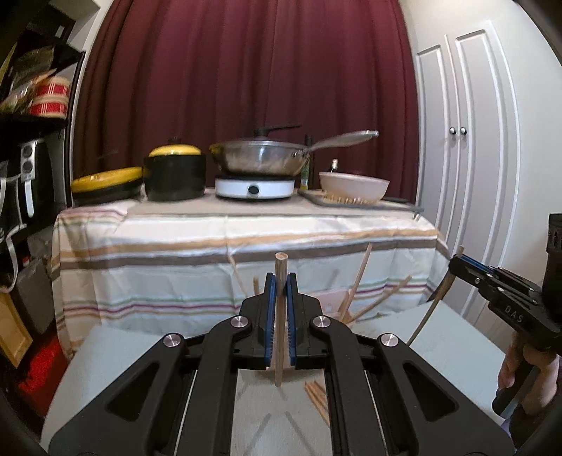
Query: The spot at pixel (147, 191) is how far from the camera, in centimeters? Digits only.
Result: 59.2
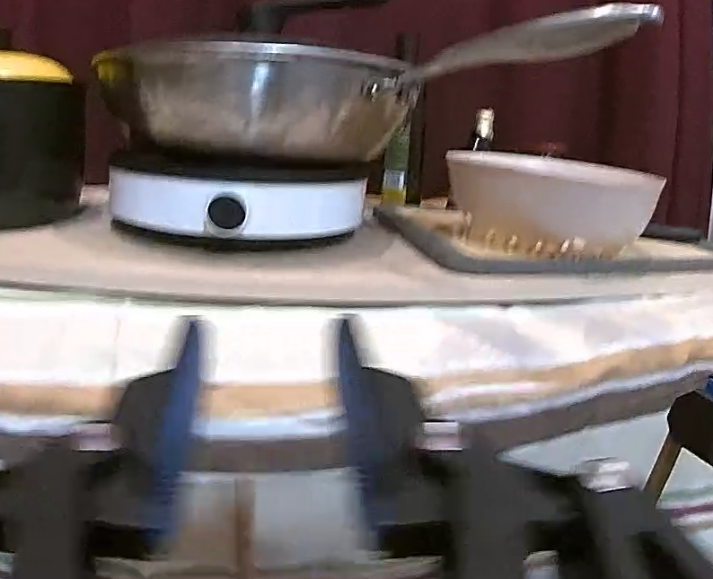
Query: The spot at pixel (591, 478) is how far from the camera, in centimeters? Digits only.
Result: 8.5
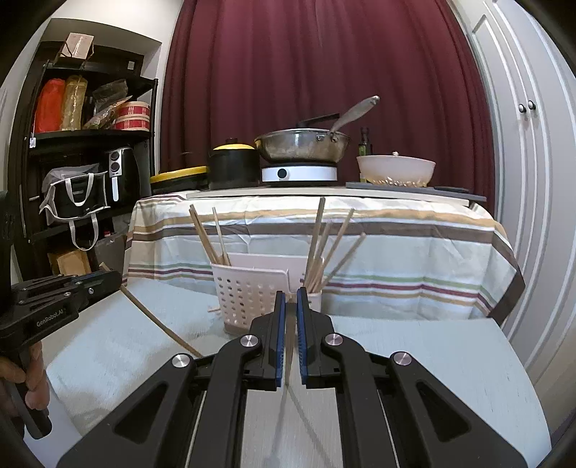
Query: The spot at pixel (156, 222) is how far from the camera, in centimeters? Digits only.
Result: 71.4
